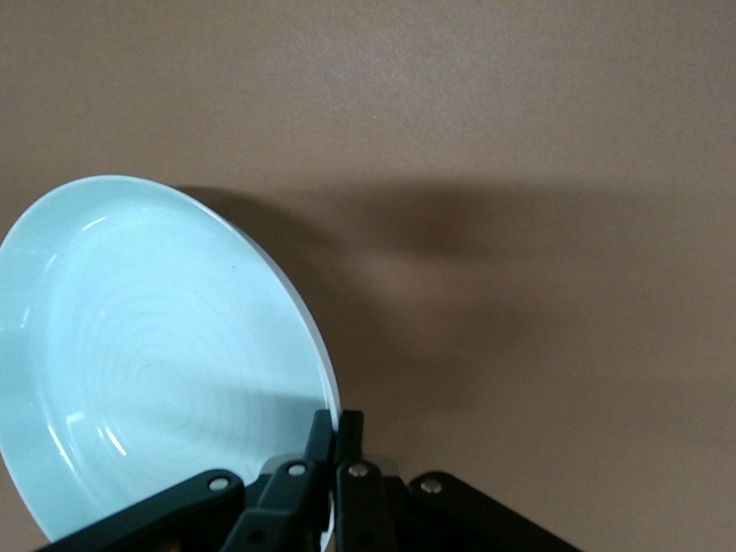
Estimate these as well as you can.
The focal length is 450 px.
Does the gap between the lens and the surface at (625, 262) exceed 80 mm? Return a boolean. true
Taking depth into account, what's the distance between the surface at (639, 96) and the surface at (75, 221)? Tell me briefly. Best guess: 225 mm.
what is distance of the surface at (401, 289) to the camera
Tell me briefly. It's roughly 204 mm from the lens.
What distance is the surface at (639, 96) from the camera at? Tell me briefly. Depth: 169 mm.
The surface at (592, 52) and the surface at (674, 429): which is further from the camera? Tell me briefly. Farther: the surface at (674, 429)
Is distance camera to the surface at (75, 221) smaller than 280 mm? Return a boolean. true
